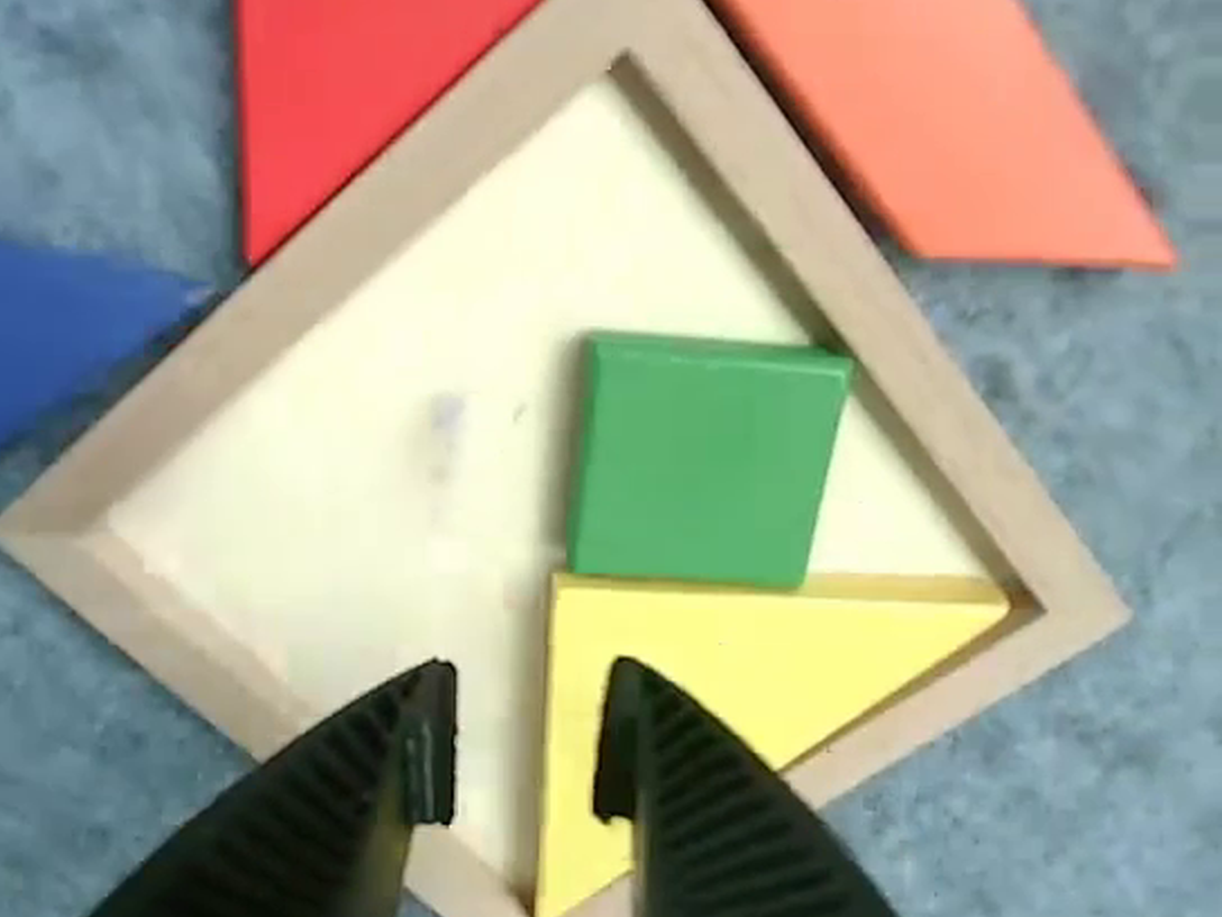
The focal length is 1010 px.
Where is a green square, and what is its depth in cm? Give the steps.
Position in the image: (706, 459)
Edge pixels: (576, 451), (827, 470)
Size in pixels = √((827 - 576)² + (470 - 451)²) = 252 px
True size ≈ 3.5 cm
Depth = focal length · true size / size in pixels = 1010 · 3.5 / 252 = 14.0 cm
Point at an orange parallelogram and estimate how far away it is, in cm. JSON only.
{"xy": [919, 97], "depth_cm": 12.2}
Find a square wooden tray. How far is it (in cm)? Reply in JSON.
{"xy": [192, 614], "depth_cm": 15.8}
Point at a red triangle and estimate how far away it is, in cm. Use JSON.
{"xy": [371, 64], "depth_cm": 12.1}
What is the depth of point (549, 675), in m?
0.16
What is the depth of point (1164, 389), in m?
0.15
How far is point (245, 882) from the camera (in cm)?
8.7
